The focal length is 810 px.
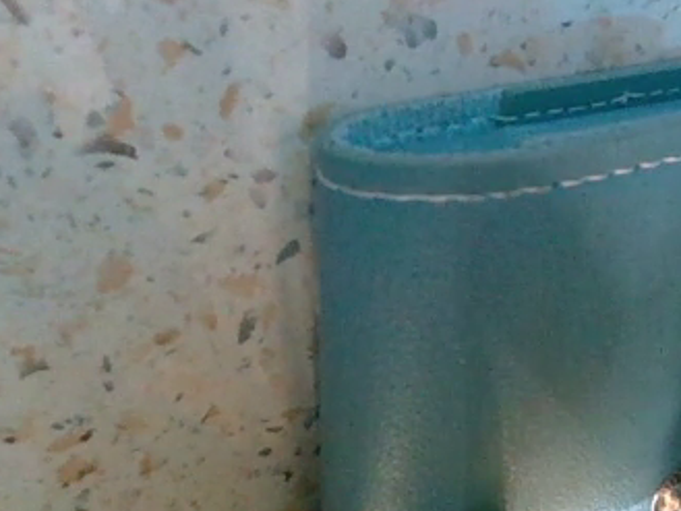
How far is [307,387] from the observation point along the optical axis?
83mm

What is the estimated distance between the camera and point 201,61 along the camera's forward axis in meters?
0.065

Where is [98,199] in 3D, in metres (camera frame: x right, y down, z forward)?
(-0.019, -0.004, 0.065)

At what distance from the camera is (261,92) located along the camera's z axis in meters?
0.068

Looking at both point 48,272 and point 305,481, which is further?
point 305,481

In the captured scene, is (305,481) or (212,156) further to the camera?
(305,481)

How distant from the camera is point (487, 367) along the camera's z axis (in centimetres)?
7.5

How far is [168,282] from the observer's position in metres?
0.071

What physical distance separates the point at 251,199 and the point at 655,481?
62 mm

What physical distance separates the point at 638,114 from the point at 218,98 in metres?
0.044

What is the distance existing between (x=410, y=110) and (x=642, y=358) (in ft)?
0.120

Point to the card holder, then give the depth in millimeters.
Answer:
(593,288), 76 millimeters

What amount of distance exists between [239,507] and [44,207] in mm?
39

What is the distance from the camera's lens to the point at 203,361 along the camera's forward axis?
0.248 feet

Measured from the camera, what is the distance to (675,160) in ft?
0.239

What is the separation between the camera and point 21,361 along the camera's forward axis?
2.62 inches

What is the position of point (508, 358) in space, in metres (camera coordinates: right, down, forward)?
(0.016, 0.010, 0.075)
